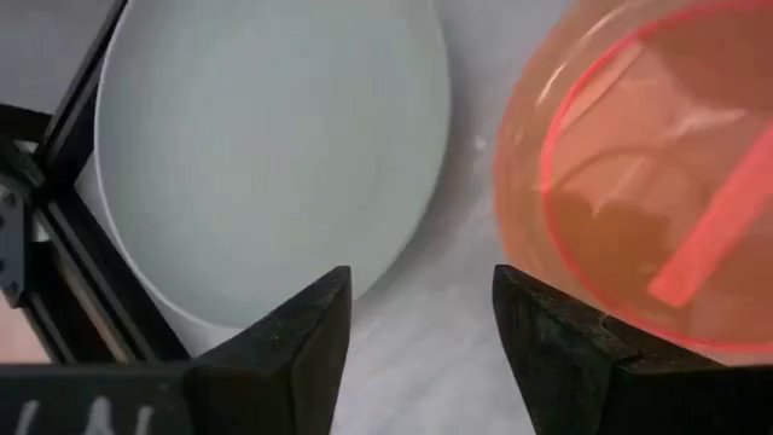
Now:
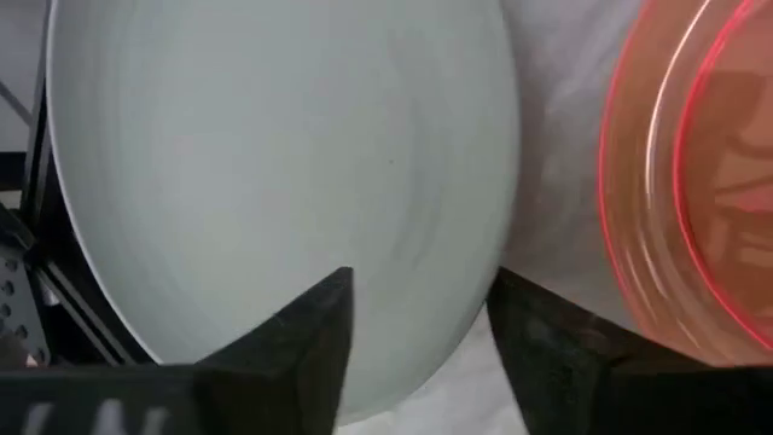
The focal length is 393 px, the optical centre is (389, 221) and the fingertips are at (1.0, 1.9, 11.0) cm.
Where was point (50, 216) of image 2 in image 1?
[63, 163]
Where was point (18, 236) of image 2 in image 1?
[28, 173]
